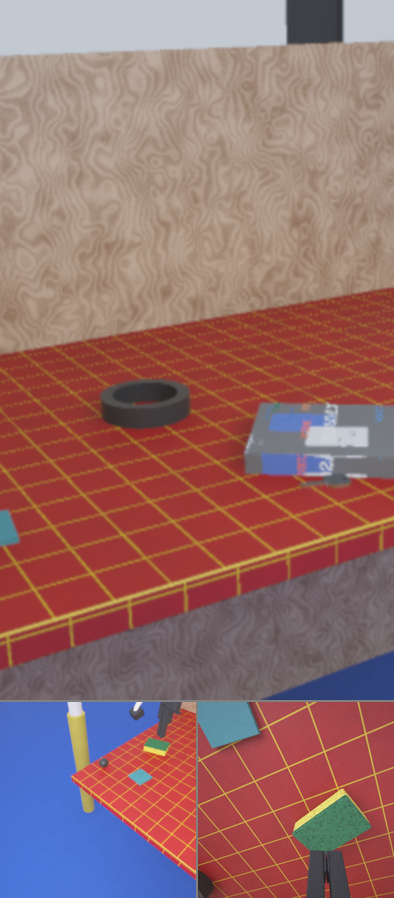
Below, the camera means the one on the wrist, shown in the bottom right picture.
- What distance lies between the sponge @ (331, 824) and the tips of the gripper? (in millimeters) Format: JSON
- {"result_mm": 42}
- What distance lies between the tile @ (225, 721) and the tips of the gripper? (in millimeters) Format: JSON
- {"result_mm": 175}
